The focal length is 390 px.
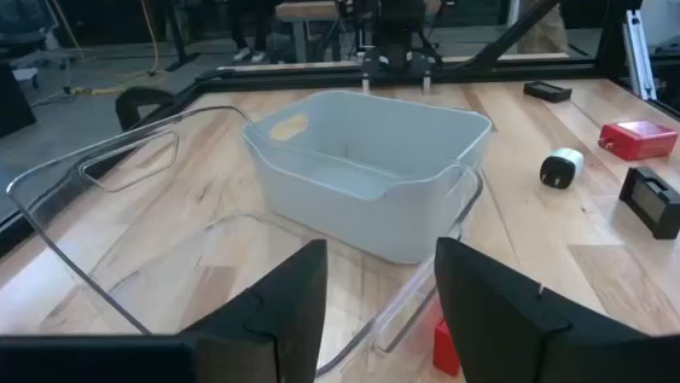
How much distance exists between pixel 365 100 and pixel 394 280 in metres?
0.210

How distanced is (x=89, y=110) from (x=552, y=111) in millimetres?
4144

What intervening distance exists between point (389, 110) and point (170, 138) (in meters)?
0.346

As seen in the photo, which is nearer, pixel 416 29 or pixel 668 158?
pixel 668 158

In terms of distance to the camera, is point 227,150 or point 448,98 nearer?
point 227,150

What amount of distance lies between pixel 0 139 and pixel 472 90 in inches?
154.25

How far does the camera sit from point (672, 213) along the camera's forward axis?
11.74 inches

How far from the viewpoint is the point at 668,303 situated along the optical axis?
25.4 centimetres

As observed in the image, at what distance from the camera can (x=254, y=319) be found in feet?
0.204

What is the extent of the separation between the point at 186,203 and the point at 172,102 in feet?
1.062

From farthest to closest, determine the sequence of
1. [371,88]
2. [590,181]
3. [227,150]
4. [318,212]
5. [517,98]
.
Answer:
[371,88] > [517,98] > [227,150] > [590,181] > [318,212]

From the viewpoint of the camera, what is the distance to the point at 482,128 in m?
0.349

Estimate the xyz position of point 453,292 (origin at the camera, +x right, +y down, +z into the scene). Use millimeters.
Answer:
(27, 24, 91)

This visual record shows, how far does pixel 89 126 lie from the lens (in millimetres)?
3324

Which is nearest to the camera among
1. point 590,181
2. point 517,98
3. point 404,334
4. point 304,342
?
point 304,342

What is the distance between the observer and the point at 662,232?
0.307m

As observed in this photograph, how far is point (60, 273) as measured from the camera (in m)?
0.334

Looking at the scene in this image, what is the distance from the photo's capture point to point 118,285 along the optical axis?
0.315m

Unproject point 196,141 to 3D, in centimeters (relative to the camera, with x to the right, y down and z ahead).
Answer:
(-20.4, -7.0, 55.9)

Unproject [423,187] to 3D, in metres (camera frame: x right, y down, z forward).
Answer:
(0.055, -0.002, 0.257)

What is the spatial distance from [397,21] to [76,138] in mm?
3281

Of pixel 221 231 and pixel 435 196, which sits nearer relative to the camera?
pixel 435 196

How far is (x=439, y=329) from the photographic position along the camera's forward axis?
0.736 feet
